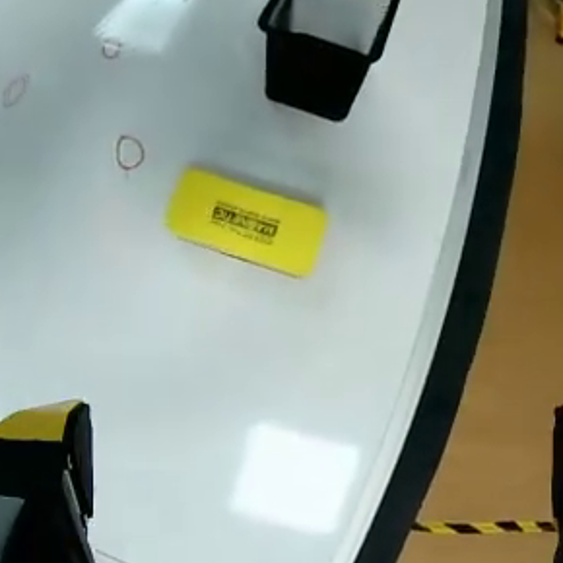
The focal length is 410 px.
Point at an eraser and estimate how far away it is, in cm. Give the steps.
Position in the image: (247, 220)
Edges: (171, 198), (321, 245)
Apparent size = sqrt((321 - 171)^2 + (245 - 198)^2) = 157 px
Real size: about 11.0 cm
Depth = focal length * real size / apparent size = 410 * 11.0 / 157 = 28.7 cm
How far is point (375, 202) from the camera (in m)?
0.32
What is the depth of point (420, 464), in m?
0.29
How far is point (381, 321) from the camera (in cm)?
30.1
